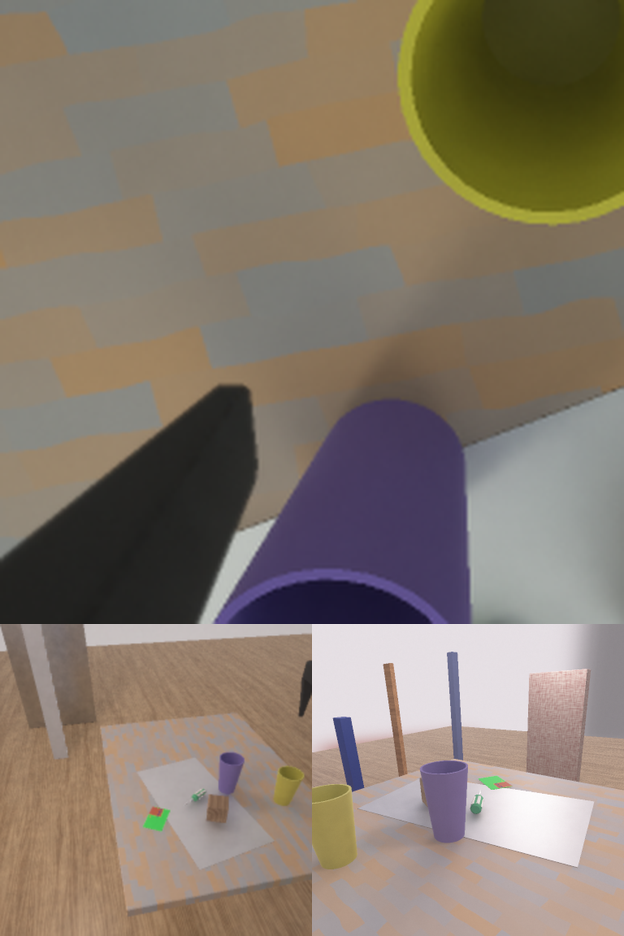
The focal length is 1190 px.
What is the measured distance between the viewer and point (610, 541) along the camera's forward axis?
1.369ft

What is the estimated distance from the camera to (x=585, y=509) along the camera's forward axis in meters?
0.41

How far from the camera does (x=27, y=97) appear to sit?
1.302 feet

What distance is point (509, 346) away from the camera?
0.40 m

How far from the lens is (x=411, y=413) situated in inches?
15.81

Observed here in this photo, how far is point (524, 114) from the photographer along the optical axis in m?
0.33
